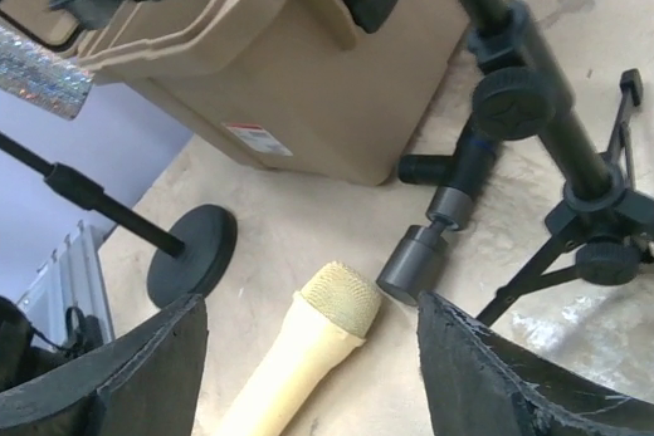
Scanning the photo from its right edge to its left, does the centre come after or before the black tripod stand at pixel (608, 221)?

After.

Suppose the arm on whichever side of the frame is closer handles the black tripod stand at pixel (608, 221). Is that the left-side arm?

No.

